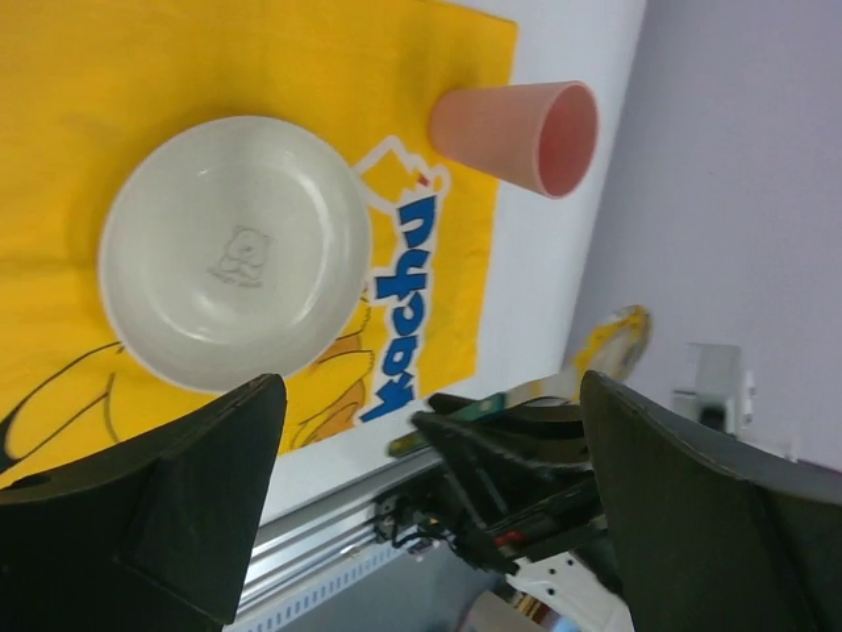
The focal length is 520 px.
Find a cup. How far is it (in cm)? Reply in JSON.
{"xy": [528, 134], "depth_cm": 37.1}
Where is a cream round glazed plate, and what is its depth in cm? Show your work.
Position in the image: (234, 246)
Endpoints: (100, 285), (367, 219)
Size in the image = √((367 − 100)² + (285 − 219)²) = 275 px
Physical size ≈ 19.5 cm
Distance from the camera = focal length × physical size / size in the image = 520 × 19.5 / 275 = 36.9 cm
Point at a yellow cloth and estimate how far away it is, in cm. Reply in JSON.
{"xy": [103, 78], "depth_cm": 28.3}
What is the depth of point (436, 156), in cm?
47.5
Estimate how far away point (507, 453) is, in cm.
27.9
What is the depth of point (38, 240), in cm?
28.9
